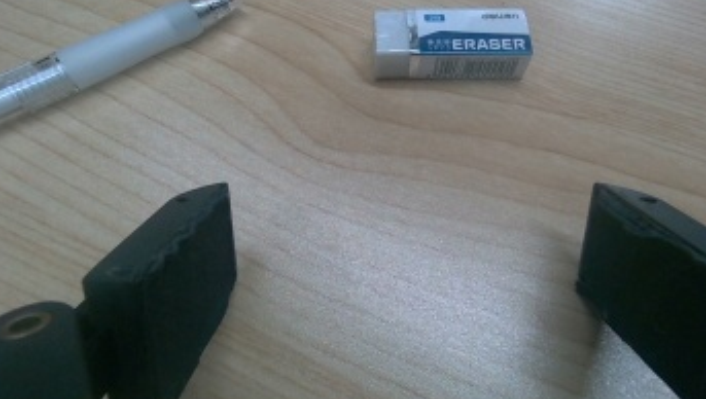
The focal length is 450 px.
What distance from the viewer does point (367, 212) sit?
0.370 ft

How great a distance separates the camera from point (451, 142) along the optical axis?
0.398 ft

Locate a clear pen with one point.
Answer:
[79, 60]

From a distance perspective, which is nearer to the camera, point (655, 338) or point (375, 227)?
point (655, 338)

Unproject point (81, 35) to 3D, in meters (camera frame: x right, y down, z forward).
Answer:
(-0.085, -0.051, 0.141)

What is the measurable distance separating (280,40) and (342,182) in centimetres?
5.4

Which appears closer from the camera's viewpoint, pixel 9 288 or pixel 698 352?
pixel 698 352

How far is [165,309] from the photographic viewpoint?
6.5cm

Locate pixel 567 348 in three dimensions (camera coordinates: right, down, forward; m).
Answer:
(0.048, 0.033, 0.099)

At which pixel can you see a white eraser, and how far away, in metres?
(449, 42), 0.121 metres

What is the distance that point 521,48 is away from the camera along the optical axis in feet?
0.391

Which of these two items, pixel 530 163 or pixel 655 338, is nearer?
pixel 655 338

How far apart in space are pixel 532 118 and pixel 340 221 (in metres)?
0.062

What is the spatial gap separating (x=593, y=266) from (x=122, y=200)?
0.110 m

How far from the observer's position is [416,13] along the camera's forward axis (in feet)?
0.409

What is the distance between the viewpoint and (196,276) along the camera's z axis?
0.245ft

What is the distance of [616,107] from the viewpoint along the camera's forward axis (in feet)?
0.412

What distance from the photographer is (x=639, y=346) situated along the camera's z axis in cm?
7.5

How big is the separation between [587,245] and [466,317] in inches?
1.23
